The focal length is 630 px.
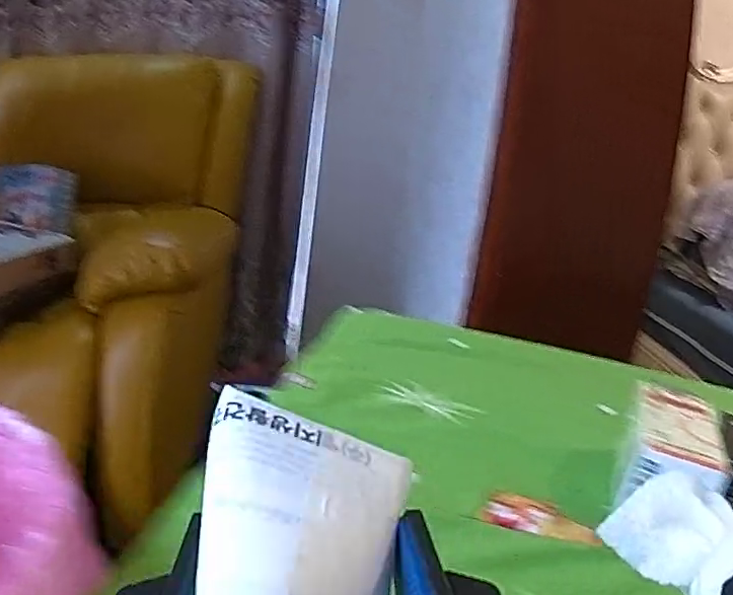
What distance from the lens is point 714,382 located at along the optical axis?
4.795 ft

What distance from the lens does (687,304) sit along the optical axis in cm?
164.2

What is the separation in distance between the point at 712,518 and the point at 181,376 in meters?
1.065

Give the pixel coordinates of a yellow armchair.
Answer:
(106, 240)

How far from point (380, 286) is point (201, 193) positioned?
549 mm

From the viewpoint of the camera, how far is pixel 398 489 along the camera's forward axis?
0.387 ft

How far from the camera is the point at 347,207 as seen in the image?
5.501 feet

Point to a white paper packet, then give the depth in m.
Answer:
(296, 572), 0.094 m

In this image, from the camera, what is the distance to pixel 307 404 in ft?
1.317

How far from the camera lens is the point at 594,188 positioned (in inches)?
32.67

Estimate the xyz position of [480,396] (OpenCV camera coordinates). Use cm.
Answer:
(8.4, 7.2, 45.1)

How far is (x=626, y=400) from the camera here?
481mm

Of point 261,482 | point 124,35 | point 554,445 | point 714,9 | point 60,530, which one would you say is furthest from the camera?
point 714,9

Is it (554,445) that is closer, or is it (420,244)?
(554,445)

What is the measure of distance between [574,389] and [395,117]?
4.097 feet

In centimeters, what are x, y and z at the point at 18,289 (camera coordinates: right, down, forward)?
(-63.0, -3.0, 101.6)

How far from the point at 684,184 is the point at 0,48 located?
7.447 ft

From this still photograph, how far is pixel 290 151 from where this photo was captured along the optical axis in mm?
1769
